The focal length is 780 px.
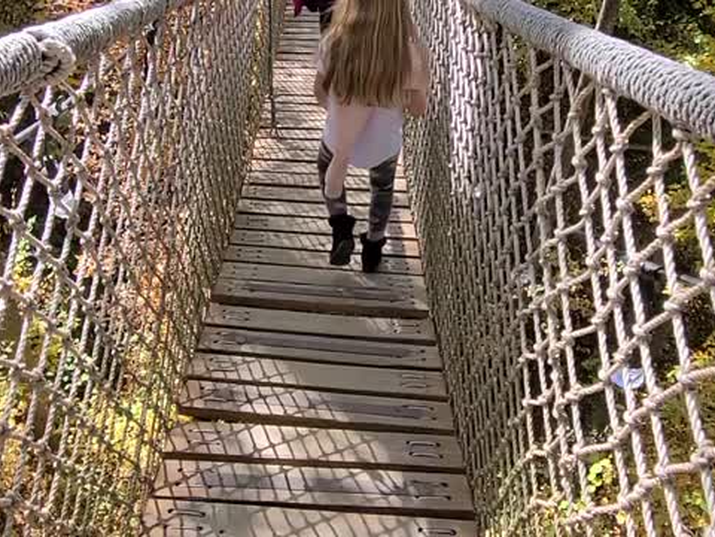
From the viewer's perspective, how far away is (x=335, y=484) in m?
1.74

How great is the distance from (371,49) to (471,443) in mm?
969

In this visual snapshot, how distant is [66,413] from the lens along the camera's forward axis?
1251 mm

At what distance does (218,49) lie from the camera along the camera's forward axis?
2.23m

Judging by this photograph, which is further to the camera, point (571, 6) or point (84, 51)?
point (571, 6)

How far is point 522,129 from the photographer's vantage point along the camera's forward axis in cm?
146

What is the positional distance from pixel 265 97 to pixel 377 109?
5.13ft

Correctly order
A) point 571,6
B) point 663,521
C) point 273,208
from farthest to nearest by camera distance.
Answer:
point 571,6, point 663,521, point 273,208

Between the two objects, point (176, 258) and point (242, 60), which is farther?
point (242, 60)

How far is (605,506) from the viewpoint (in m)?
1.06

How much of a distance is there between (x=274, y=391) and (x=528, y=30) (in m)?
1.05

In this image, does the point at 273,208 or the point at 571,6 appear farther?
the point at 571,6

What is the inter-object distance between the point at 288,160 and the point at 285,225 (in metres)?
0.51

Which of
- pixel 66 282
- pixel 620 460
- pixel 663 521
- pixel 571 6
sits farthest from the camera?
pixel 571 6

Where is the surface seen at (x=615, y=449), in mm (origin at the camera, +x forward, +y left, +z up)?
(968, -321, -225)

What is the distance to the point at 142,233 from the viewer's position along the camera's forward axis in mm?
1581

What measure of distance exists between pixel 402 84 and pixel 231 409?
2.98ft

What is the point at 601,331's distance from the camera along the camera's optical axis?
1.03m

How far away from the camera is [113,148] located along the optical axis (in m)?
1.35

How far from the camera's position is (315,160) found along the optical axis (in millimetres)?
3066

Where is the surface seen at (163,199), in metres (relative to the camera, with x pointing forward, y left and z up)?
(1.71, 0.43, 0.15)

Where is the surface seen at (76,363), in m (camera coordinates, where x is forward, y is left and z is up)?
(1.35, 0.49, -0.16)

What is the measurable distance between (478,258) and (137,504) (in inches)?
35.9
